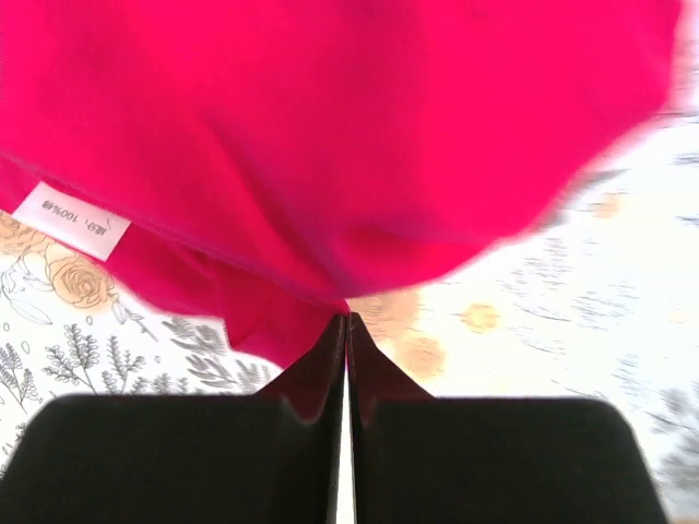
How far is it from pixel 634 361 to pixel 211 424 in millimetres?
269

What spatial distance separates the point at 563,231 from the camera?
20.8 cm

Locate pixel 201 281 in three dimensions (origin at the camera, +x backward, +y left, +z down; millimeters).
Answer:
(-194, 67, 6)

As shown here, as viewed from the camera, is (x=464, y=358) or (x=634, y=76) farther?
(x=464, y=358)

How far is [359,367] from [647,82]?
180mm

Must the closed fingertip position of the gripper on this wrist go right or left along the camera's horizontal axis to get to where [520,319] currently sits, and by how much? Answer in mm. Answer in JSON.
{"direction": "right", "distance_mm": 90}

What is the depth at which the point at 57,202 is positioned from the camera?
171mm

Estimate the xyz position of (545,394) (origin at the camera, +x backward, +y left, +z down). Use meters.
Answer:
(-0.241, -0.111, 0.072)

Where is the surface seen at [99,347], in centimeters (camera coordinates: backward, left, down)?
(-21.5, 12.6, 4.1)

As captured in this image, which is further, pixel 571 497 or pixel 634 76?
pixel 634 76

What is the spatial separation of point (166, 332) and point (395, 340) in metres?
0.116

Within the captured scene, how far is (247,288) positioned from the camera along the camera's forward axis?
0.192 m

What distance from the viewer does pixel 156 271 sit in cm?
18.7

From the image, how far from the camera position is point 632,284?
220mm

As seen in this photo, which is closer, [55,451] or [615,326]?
[55,451]

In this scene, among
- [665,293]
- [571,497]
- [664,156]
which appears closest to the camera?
[571,497]

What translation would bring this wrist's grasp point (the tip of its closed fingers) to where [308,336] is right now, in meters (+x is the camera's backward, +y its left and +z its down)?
(-0.046, 0.017, 0.013)

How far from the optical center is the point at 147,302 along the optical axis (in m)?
0.206

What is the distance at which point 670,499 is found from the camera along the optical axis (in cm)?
27.7

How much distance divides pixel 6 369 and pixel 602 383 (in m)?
0.320

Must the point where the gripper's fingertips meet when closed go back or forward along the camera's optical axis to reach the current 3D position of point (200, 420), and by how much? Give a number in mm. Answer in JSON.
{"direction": "back", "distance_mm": 116}

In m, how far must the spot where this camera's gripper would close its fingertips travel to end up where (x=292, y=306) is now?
0.050

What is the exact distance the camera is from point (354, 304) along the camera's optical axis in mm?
214

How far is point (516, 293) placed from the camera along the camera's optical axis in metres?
0.218

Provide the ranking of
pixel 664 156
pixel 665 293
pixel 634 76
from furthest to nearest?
pixel 665 293
pixel 664 156
pixel 634 76

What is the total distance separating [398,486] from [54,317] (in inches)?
9.11

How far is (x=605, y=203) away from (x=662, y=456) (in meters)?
0.175
